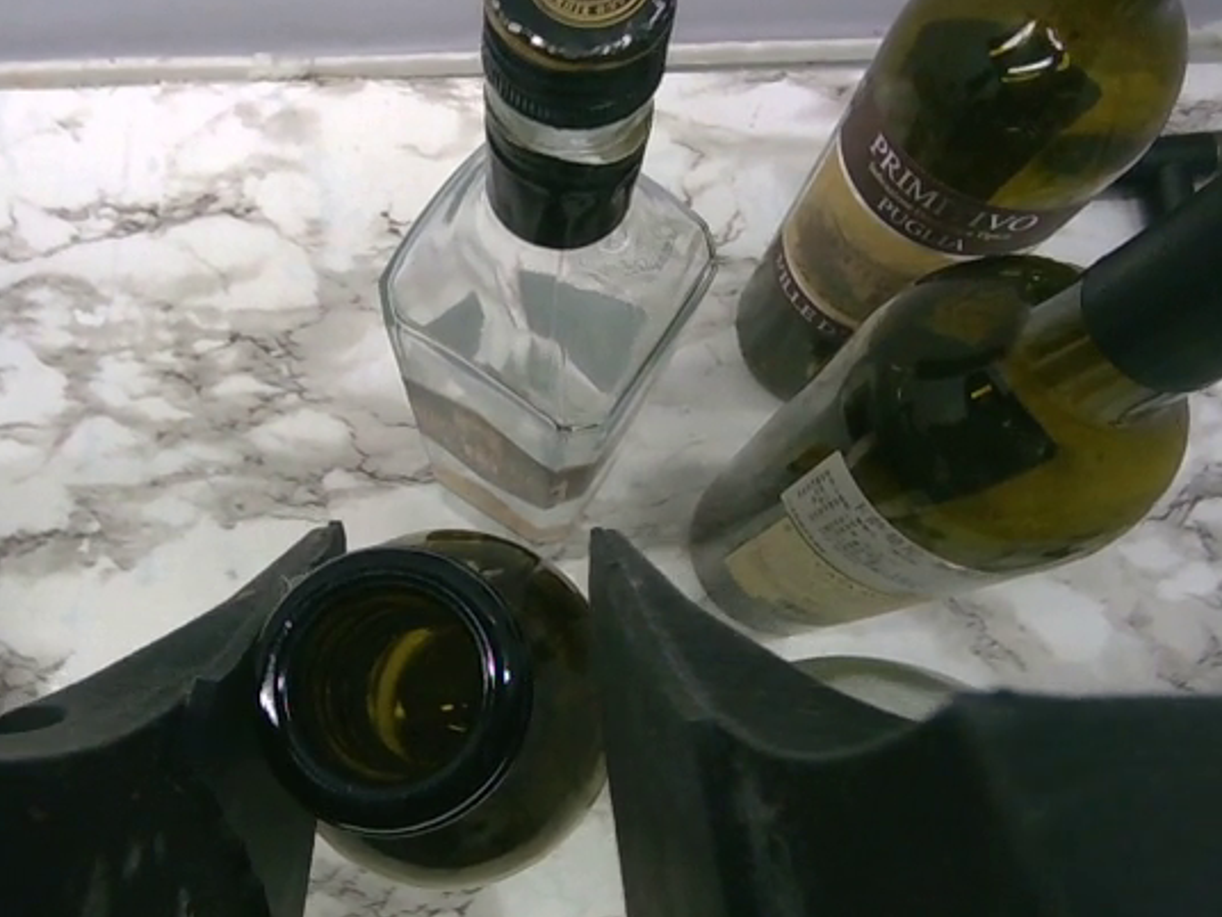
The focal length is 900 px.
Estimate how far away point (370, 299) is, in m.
0.42
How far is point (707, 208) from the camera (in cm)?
43.4
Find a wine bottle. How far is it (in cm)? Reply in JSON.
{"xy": [995, 427], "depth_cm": 18.2}
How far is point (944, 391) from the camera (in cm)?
18.8
